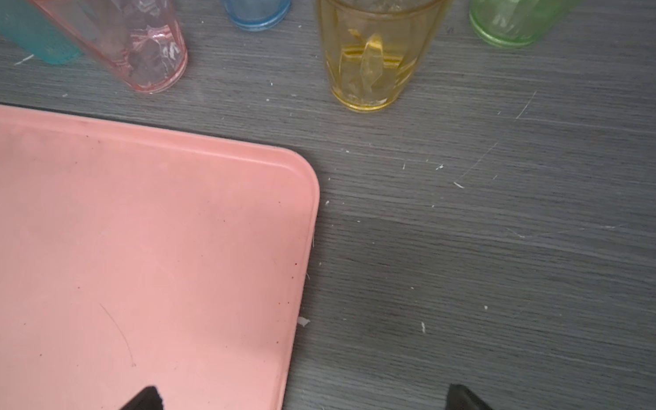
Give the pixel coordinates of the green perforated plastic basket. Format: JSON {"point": null}
In the actual world, point (x=494, y=349) is how far from point (x=183, y=250), in inches? No need to be exact. Format: JSON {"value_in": 9}
Give a pixel on a salmon-pink tray, and its distance along the optical axis in inches. Format: JSON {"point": [83, 261], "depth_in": 8}
camera to point (x=391, y=289) distance pls
Measure in inches. No need to be exact. Format: JSON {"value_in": 8}
